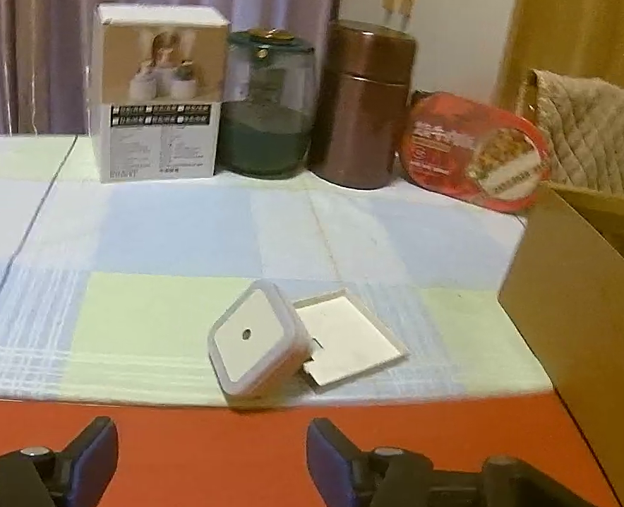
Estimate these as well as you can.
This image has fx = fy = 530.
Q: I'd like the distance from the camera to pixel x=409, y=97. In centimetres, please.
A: about 63.3 centimetres
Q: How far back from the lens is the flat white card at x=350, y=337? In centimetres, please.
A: about 40.8 centimetres
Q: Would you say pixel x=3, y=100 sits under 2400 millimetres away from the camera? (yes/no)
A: yes
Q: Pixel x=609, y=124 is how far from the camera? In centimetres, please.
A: about 76.1 centimetres
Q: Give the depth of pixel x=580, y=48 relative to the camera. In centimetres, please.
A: about 73.3 centimetres
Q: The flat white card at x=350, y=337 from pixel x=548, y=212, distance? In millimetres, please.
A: about 202 millimetres
